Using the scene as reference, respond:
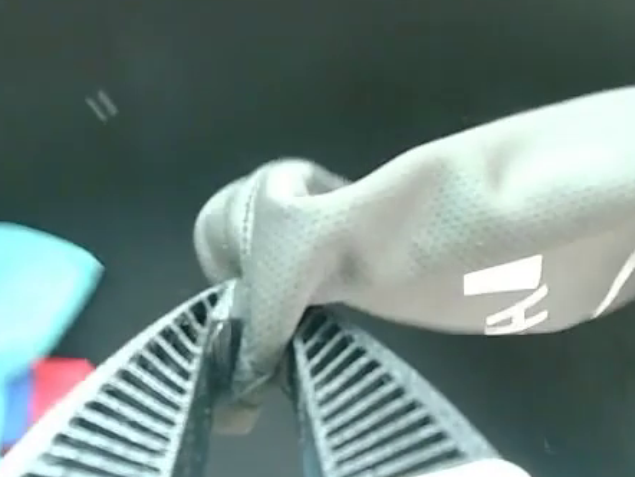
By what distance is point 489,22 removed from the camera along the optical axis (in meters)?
0.393

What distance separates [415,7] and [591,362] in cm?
23.1

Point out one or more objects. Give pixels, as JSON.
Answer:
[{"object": "shirt", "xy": [513, 233]}]

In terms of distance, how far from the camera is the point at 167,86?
390mm

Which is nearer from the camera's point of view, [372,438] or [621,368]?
[372,438]

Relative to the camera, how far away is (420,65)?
1.290 feet

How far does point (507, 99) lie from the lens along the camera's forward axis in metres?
0.376

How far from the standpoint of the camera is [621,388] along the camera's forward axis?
32.0 cm

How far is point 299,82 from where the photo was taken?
1.288 ft

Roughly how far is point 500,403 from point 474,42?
212 millimetres

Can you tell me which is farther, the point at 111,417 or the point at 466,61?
the point at 466,61

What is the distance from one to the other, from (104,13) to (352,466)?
37.0 centimetres

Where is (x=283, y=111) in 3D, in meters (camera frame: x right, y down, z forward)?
(-0.021, -0.077, 0.392)

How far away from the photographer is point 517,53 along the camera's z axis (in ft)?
1.257

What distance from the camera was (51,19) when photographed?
1.283 feet

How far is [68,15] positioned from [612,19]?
322 millimetres

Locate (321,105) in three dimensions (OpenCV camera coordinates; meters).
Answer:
(0.002, -0.081, 0.392)
